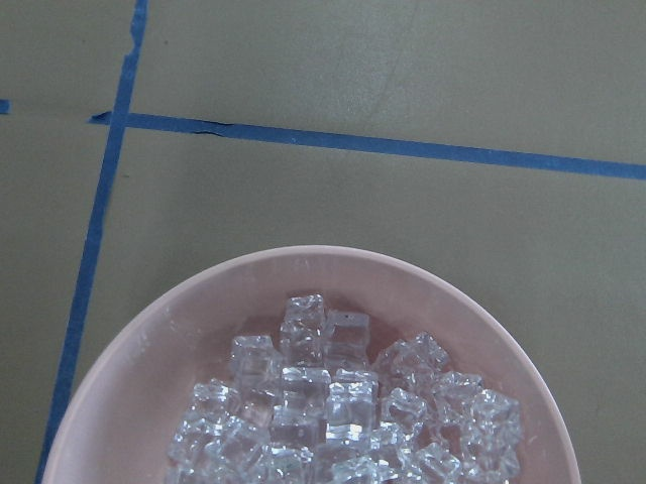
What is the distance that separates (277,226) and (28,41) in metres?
0.212

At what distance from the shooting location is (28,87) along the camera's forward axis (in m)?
0.307

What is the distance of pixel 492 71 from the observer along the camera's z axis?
0.318 metres

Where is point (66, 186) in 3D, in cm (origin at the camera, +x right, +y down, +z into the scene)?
(-16.3, -3.5, 29.5)

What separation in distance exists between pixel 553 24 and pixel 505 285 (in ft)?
0.622

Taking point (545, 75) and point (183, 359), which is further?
point (545, 75)

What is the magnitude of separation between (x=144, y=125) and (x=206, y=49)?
0.218ft

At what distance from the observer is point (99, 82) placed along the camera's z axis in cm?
30.9

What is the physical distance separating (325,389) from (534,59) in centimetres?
26.1

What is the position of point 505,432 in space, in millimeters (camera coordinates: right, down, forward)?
(79, 84, 204)

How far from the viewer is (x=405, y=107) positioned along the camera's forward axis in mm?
311

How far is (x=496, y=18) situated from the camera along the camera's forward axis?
0.326 m

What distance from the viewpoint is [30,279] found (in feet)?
0.931

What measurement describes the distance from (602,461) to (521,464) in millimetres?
111

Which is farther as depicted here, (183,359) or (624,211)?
(624,211)

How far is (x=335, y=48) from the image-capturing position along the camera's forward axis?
1.044 feet

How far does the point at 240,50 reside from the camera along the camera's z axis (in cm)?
31.6

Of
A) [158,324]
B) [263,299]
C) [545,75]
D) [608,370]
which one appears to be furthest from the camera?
[545,75]

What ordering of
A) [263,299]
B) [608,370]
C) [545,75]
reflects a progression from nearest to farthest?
[263,299] < [608,370] < [545,75]

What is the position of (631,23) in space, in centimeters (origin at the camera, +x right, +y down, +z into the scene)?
(21.8, -15.4, 32.9)

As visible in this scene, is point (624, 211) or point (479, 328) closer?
point (479, 328)

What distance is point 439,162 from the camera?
0.305 metres
